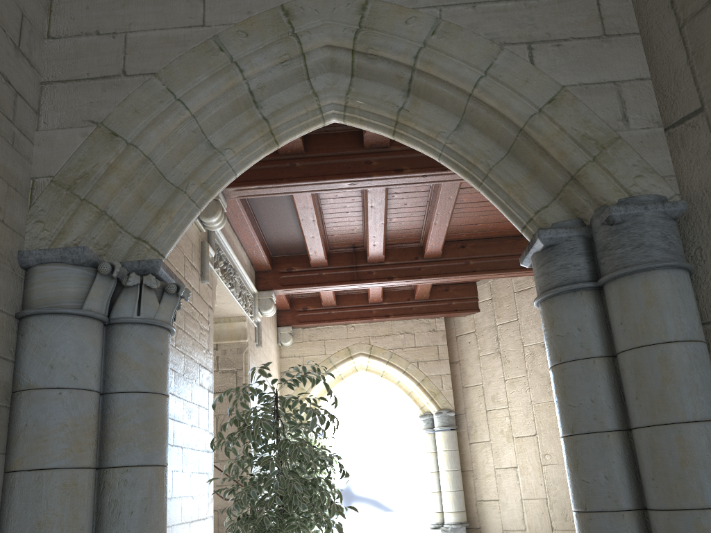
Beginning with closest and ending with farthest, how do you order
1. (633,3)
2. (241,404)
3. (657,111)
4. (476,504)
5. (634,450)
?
(634,450), (657,111), (633,3), (241,404), (476,504)

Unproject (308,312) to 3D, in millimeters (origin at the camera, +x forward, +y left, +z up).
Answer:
(7794, 594, -222)

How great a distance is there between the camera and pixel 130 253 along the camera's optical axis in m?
2.14

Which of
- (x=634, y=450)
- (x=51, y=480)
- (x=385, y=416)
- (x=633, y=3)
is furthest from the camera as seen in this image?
(x=385, y=416)

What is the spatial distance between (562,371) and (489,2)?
134 centimetres

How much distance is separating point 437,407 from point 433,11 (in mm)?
5873

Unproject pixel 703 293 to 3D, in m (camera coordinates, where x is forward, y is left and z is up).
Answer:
(1.95, -1.10, 0.01)

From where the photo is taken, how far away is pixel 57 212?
2.02 m

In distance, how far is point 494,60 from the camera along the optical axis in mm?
2149

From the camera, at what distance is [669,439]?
68.8 inches

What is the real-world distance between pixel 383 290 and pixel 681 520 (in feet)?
20.4

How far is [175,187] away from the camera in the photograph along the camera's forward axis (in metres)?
2.22

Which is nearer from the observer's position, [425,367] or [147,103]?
[147,103]

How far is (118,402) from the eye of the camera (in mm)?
1964

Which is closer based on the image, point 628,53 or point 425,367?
point 628,53

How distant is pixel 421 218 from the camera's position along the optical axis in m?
5.85

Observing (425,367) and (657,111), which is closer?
(657,111)

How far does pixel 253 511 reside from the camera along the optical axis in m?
3.24

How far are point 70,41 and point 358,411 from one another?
773 centimetres

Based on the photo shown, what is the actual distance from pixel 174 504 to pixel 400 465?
20.5 ft

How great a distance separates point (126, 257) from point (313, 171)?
223cm

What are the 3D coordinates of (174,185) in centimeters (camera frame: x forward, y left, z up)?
(222, 65, 40)

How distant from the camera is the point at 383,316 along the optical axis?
25.4 feet
